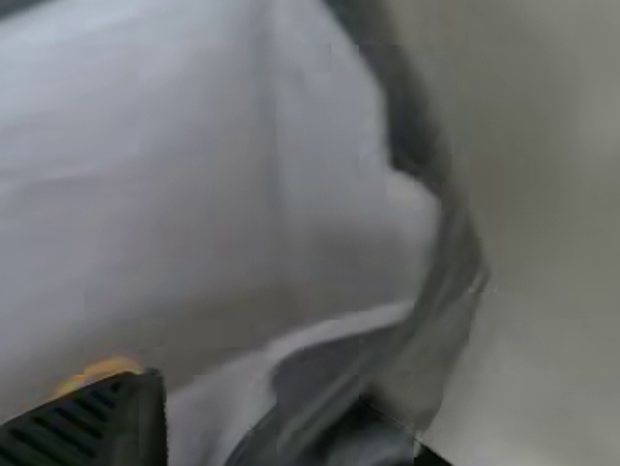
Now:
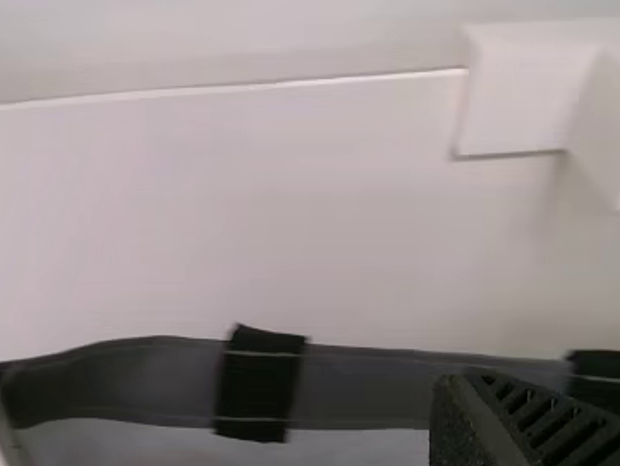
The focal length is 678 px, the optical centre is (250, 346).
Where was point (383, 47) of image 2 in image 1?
out of view
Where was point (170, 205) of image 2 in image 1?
out of view
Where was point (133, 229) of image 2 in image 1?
out of view
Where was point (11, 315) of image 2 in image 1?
out of view
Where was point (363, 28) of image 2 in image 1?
out of view
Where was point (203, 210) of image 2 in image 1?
out of view
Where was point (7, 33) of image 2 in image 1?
out of view
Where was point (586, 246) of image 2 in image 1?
out of view
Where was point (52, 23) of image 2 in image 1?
out of view
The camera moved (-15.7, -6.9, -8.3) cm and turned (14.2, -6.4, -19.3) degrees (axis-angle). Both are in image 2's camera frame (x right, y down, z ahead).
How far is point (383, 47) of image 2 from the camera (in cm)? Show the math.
Match in image 1: out of view, so can't triangulate
Estimated depth ≈ 45.2 cm
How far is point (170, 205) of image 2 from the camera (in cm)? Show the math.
Match in image 1: out of view, so can't triangulate
Estimated depth ≈ 40.3 cm
